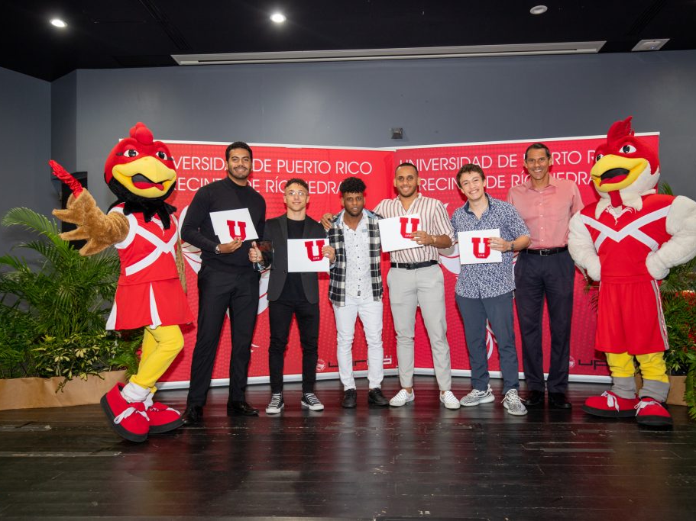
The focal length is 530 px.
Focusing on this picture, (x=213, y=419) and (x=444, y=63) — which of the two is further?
(x=444, y=63)

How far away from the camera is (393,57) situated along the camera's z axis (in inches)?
267

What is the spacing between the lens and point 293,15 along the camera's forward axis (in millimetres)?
5655

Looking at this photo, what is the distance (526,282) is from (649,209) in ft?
3.28

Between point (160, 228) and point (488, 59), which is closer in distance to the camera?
point (160, 228)

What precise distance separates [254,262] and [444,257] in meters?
2.06

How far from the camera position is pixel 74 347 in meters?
4.42

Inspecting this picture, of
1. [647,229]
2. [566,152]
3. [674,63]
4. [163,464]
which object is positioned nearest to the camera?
[163,464]

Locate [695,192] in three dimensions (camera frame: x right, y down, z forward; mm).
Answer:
(4286, -838, 6496)

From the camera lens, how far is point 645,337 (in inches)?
140

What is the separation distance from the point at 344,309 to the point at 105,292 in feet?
6.94

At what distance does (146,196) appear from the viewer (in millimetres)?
3446

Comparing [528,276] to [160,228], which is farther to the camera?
[528,276]

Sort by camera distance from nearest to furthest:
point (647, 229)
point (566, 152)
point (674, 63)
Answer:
point (647, 229) < point (566, 152) < point (674, 63)

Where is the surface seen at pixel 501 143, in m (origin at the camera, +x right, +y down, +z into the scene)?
(1.50, -1.14, 5.17)

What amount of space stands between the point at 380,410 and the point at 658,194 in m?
2.54

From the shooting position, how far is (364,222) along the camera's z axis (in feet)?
13.6

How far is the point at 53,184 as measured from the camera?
7.56m

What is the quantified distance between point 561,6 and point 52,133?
6.71 metres

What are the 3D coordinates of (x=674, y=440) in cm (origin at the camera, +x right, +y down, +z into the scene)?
(203, 112, 327)

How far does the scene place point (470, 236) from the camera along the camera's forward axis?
12.9 ft

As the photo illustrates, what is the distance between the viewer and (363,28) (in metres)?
5.99

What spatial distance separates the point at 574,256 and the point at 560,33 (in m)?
3.51
